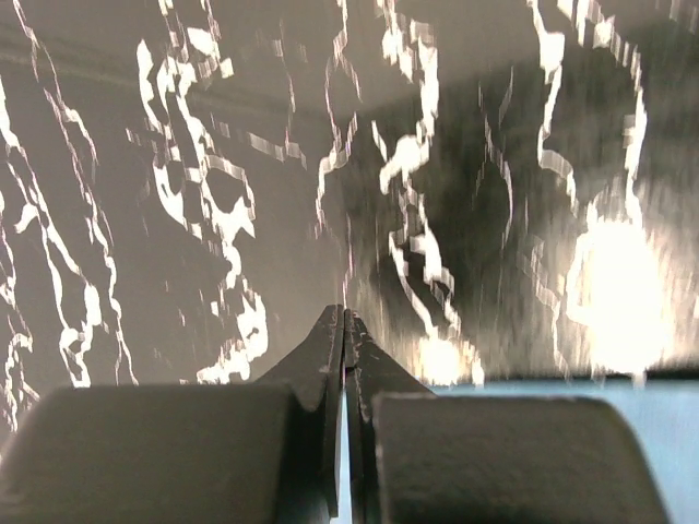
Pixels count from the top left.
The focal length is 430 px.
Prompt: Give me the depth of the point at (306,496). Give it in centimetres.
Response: Measured from the camera, the point at (306,496) is 6 centimetres away.

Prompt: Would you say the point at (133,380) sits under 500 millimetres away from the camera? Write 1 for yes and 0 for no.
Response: 1

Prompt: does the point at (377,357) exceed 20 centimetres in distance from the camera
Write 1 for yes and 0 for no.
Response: 0

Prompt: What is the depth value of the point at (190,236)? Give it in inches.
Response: The camera sees the point at (190,236) at a depth of 8 inches.

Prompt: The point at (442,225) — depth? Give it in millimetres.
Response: The camera is separated from the point at (442,225) by 160 millimetres.

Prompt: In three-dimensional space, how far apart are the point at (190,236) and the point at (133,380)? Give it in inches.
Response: Measured in 3D, the distance from the point at (190,236) to the point at (133,380) is 4 inches.

